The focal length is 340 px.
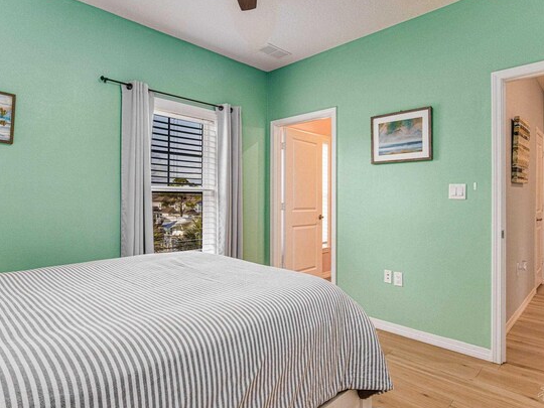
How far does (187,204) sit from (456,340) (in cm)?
265

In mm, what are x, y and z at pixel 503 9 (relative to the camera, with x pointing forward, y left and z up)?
(2428, -1648, 1387)

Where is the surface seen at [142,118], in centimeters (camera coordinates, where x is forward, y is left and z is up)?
(295, 112, 74)

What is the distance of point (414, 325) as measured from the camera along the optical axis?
291 cm

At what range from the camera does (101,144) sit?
2.79 m

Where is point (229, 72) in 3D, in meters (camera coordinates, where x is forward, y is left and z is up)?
(3.70, 0.47, 1.44)

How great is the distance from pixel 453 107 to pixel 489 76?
0.30 meters

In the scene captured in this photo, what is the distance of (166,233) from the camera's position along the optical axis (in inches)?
128

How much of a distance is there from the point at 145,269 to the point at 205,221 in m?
1.66

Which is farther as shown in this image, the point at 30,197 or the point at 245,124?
the point at 245,124

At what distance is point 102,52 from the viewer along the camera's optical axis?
277 cm

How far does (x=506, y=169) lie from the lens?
270cm

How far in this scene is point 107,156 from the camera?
9.26ft

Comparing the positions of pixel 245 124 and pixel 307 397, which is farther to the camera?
pixel 245 124

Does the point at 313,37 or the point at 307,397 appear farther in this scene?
the point at 313,37

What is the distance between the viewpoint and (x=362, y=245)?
327 cm

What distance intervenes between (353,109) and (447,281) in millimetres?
1771

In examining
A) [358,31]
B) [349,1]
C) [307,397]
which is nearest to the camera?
[307,397]

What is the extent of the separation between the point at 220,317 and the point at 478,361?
2271 mm

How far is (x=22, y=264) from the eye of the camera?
2.40m

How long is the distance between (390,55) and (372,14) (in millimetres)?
407

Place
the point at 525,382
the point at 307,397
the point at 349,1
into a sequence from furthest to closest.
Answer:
the point at 349,1
the point at 525,382
the point at 307,397

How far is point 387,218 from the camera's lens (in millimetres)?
3088
